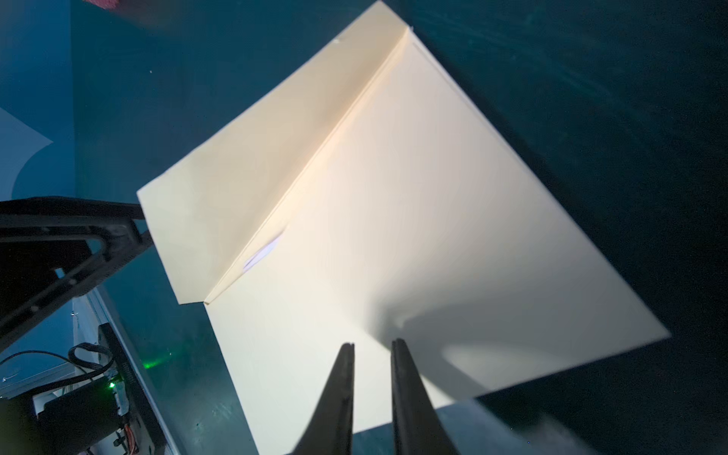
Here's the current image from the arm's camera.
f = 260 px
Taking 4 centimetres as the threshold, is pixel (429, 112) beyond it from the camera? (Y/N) Y
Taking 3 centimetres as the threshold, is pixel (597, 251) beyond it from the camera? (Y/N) Y
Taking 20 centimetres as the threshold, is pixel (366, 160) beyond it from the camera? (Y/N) N
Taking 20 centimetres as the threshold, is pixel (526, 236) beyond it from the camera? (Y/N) N
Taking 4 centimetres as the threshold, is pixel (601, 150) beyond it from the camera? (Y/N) Y
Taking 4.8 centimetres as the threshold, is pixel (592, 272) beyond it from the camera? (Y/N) Y
